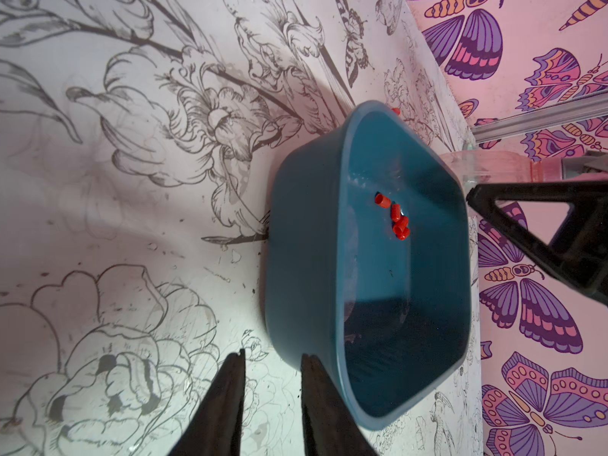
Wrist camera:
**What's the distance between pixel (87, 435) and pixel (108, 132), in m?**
About 0.119 m.

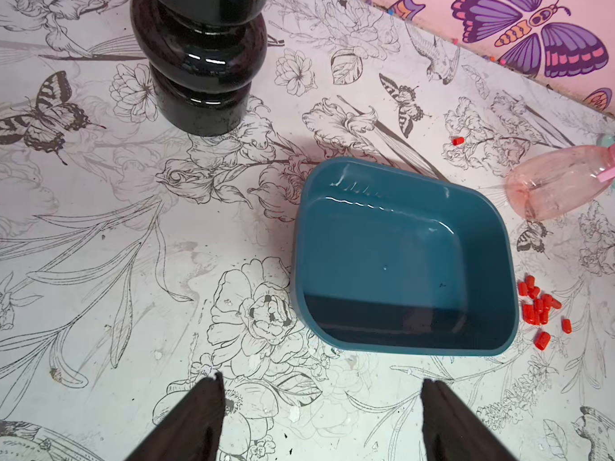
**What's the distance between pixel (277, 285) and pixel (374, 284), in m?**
About 0.108 m.

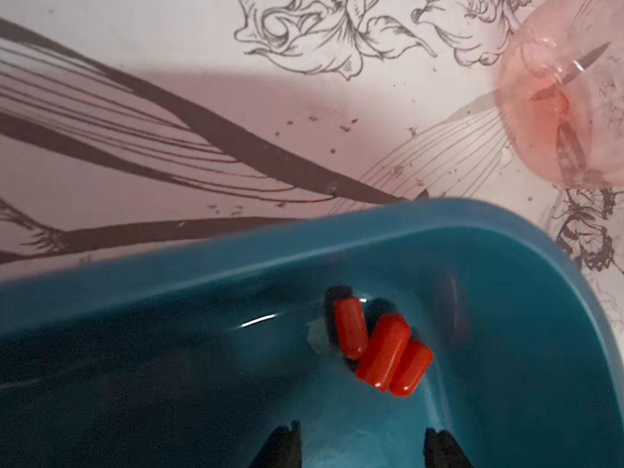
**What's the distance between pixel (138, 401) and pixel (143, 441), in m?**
About 0.010 m.

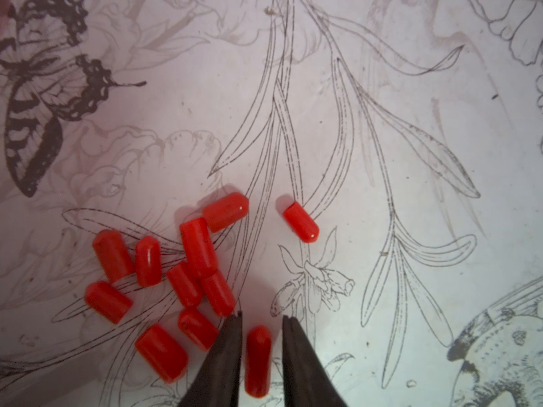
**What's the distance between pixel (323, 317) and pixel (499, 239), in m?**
About 0.097 m.

